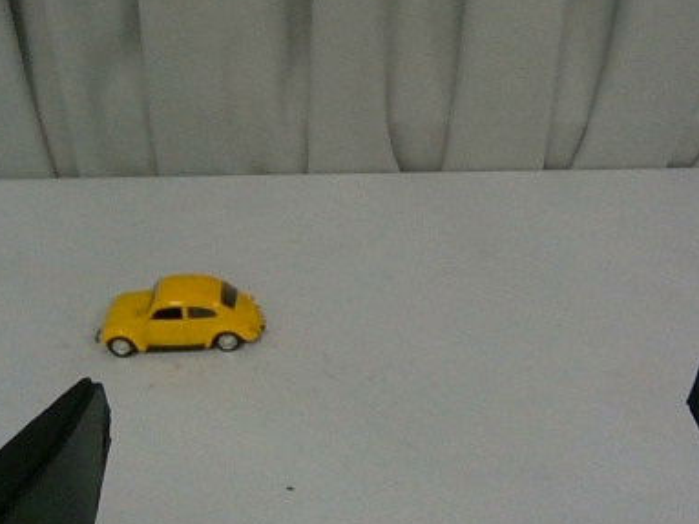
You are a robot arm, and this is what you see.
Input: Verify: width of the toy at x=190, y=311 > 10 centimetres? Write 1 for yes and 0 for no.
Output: 0
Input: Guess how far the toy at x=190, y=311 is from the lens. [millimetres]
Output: The z-distance from the camera to the toy at x=190, y=311 is 440 millimetres.
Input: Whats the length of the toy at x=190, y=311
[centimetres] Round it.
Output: In real life, the toy at x=190, y=311 is about 9 centimetres long.
